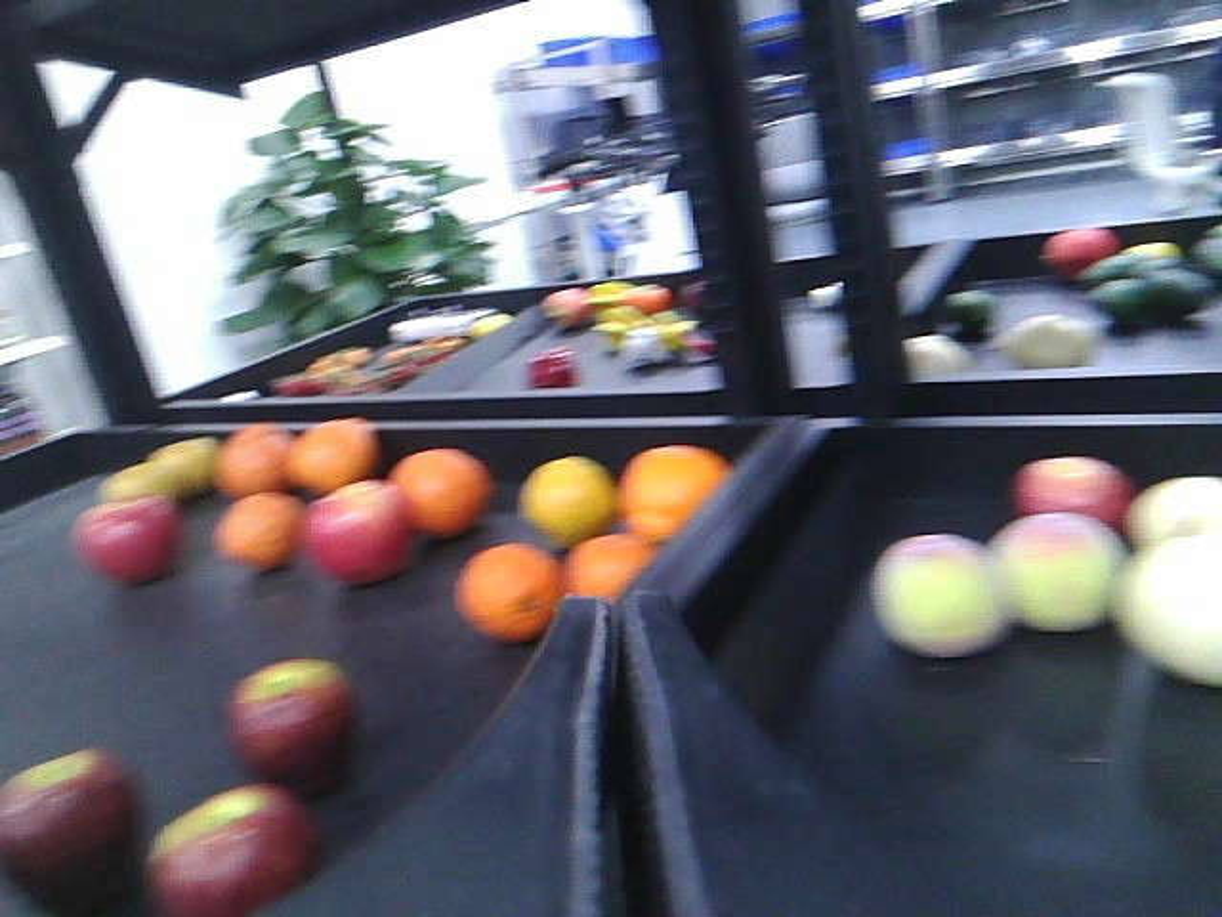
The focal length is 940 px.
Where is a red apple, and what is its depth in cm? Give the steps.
Location: (128, 539)
Edges: (126, 501), (126, 581)
Apparent size = 581 − 501 = 80 px
Actual size ≈ 8.2 cm
Depth = focal length × actual size / apparent size = 940 × 8.2 / 80 = 96.3 cm
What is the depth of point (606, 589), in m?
0.680
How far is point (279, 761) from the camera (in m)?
0.565
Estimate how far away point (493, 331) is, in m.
1.716
